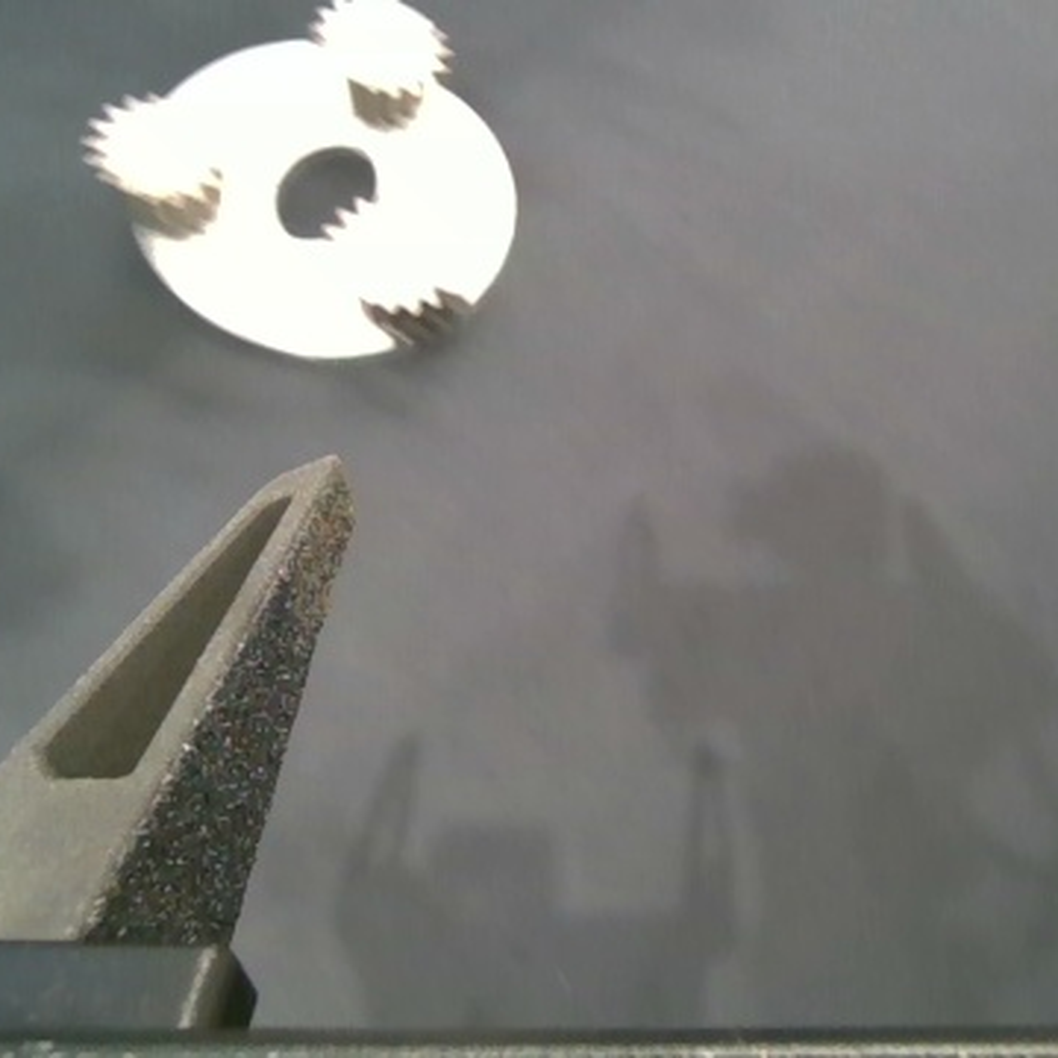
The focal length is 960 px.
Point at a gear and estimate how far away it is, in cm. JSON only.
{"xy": [151, 163], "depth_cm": 34.3}
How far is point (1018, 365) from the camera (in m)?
0.399
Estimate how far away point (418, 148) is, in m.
0.383
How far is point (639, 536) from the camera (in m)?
0.360
